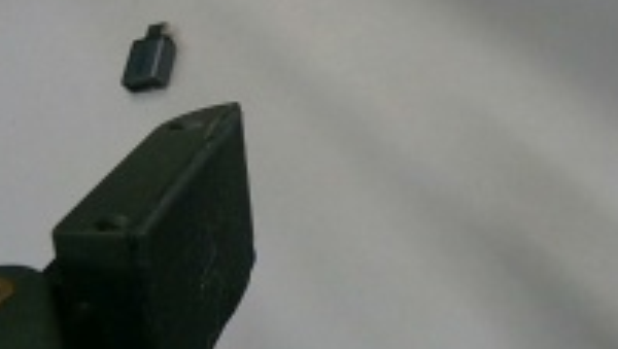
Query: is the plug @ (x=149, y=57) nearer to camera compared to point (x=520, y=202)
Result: No.
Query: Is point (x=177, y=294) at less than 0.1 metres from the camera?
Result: Yes.
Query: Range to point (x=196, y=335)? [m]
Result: Around 0.085 metres.
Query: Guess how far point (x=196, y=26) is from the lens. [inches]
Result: Around 9.6 inches.
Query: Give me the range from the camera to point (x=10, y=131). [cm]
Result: Somewhere near 25.5 centimetres.
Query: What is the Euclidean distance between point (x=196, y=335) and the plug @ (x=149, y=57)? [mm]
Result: That's roughly 166 millimetres.
